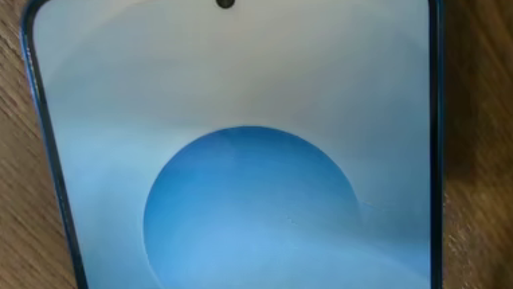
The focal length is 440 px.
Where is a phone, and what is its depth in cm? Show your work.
Pixel: (237, 82)
Edge pixels: (57, 190), (441, 190)
Apparent span = 441 - 57 = 384 px
True span ~ 7.9 cm
Depth = focal length * true span / apparent span = 440 * 7.9 / 384 = 9.1 cm
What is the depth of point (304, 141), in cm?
8.6
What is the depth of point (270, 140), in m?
0.085
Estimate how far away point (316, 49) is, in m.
0.082
